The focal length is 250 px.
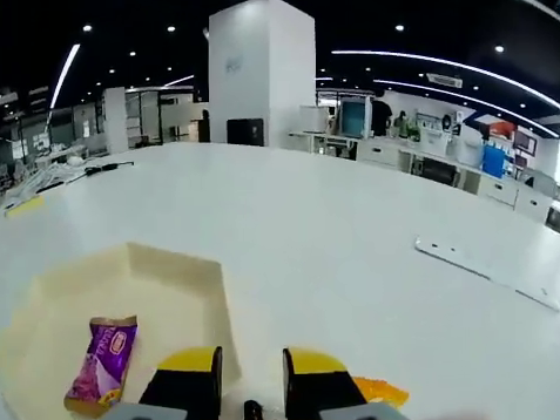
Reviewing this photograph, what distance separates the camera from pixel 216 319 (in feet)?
0.544

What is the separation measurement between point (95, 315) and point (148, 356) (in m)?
0.074

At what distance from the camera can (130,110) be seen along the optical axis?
5.245 meters

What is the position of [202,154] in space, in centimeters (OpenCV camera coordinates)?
(-31.8, -23.9, 98.4)

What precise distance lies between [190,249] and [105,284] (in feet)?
0.372

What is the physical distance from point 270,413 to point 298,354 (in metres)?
0.052

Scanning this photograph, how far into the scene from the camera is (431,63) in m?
4.078

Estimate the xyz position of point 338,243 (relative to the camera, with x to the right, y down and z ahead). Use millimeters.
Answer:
(77, 42, 314)

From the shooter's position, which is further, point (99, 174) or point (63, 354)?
point (99, 174)

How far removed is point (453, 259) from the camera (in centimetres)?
28.0

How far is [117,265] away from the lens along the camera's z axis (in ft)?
0.686

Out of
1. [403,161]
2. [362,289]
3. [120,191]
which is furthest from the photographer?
[403,161]

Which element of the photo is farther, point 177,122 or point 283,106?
point 177,122

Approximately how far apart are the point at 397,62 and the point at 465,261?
6224 millimetres

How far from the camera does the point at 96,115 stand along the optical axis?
4.748m

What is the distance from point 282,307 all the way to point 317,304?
3.2 centimetres

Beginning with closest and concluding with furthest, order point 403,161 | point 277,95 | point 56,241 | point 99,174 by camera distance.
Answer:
1. point 56,241
2. point 99,174
3. point 403,161
4. point 277,95

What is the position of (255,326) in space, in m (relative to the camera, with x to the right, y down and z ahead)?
(-0.018, 0.091, 0.178)

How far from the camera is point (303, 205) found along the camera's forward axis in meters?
0.435

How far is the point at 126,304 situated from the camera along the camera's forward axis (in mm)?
174

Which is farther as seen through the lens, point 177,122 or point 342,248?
point 177,122

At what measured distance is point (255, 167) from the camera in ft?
2.392

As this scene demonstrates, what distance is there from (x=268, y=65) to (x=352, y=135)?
1.225 meters
